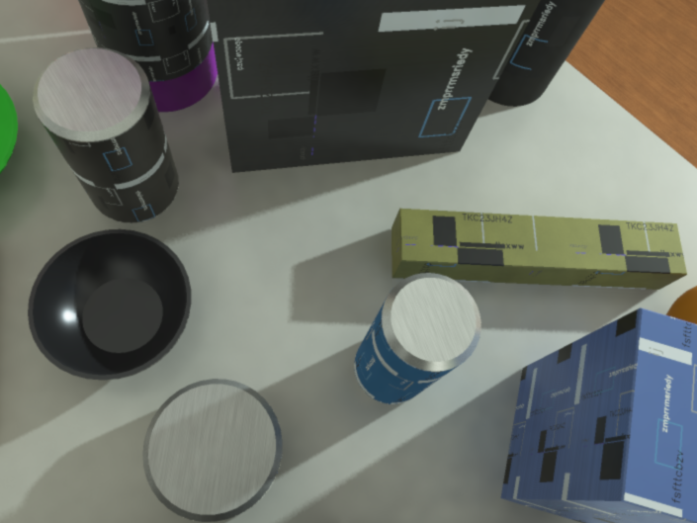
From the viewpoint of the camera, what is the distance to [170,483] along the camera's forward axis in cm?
36.8

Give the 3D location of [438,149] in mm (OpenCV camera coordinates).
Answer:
(74, -92, 502)

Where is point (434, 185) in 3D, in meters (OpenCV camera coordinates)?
(0.070, -0.062, 0.499)

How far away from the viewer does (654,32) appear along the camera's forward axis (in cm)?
180.1

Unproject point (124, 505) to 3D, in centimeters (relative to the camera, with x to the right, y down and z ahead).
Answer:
(-14.3, 15.6, 39.3)

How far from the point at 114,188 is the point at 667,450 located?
351mm

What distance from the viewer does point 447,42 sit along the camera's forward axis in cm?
37.5

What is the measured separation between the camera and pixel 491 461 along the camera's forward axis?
426 millimetres

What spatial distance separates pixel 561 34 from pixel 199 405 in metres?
0.365

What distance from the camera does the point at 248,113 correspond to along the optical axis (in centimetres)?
41.1

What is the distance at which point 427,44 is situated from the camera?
0.375m

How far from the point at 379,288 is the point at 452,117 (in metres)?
0.139

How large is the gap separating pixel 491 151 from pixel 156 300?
295 millimetres

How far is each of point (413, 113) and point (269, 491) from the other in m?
0.280

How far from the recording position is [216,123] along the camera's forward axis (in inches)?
19.59

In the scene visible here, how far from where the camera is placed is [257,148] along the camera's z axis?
0.455 m

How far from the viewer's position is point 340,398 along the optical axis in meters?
0.431

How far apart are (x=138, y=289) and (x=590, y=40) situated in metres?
1.707
